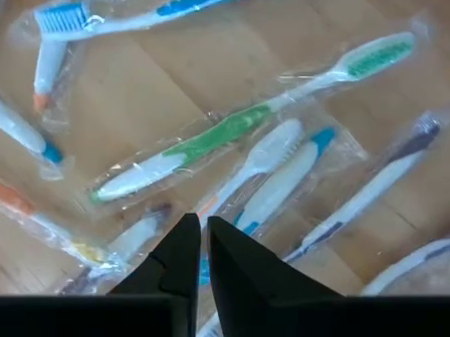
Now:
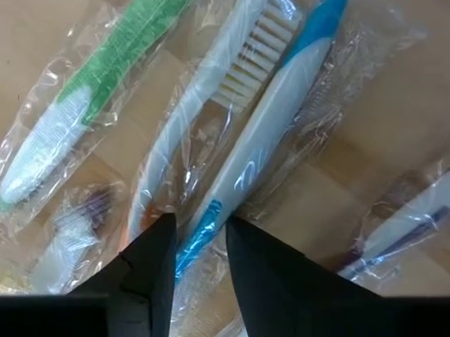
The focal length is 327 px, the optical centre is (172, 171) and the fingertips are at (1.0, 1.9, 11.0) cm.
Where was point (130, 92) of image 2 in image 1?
[207, 162]
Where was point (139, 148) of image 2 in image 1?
[202, 189]
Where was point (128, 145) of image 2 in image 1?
[194, 187]
